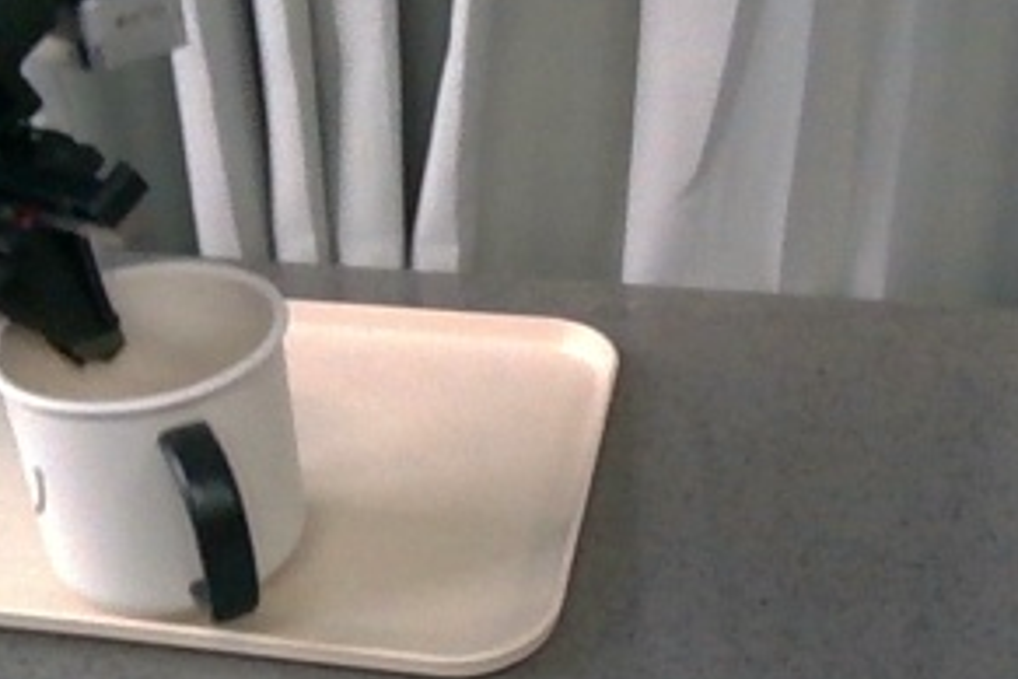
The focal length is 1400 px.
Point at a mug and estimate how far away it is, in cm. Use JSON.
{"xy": [155, 453], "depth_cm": 42.3}
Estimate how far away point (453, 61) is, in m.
0.62
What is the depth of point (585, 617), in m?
0.47
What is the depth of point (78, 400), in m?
0.46
